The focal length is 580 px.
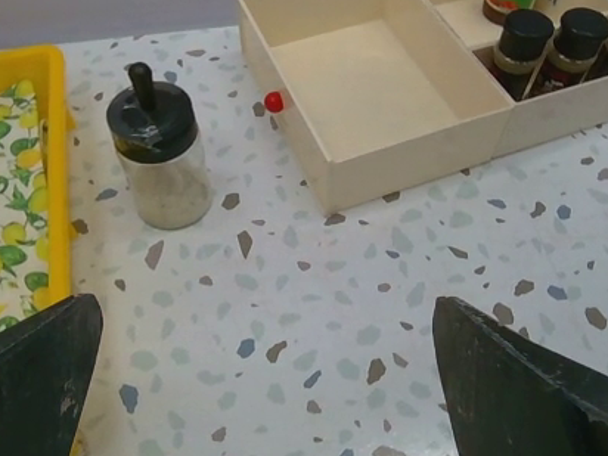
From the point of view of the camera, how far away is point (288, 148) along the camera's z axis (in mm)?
535

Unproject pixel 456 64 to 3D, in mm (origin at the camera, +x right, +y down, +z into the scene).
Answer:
(139, -150, 523)

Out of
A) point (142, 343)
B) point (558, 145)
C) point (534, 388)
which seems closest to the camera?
point (534, 388)

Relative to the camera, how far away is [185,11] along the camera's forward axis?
0.645 m

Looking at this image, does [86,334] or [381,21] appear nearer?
[86,334]

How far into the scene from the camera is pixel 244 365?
420 millimetres

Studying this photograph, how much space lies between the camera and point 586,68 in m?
0.493

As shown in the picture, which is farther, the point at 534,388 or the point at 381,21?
the point at 381,21

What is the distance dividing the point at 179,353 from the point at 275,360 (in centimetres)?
7.1

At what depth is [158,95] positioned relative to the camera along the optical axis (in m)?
0.413

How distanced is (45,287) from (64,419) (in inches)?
13.07

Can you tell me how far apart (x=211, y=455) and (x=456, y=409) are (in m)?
0.295

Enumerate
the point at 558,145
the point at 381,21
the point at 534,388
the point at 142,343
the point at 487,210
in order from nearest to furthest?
the point at 534,388
the point at 142,343
the point at 487,210
the point at 558,145
the point at 381,21

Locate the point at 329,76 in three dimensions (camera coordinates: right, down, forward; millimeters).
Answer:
(26, -155, 583)

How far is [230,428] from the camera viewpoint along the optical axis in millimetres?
395

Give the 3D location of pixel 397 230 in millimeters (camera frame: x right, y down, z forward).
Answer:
(79, 2, 486)

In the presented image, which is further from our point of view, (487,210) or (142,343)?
(487,210)

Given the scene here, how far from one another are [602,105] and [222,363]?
41.0cm

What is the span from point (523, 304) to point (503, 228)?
0.071 metres

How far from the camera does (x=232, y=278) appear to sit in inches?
18.10

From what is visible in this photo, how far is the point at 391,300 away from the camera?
0.451 m

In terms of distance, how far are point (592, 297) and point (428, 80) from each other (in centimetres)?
25.9

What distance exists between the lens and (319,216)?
493 mm
